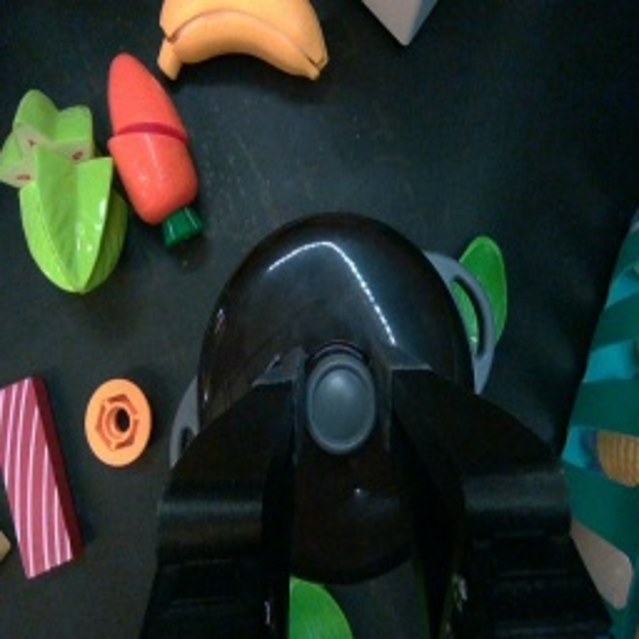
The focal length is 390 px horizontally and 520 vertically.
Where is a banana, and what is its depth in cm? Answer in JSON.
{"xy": [285, 33], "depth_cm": 20.0}
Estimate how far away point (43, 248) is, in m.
0.185
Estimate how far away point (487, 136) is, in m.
0.221
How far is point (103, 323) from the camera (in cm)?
21.5
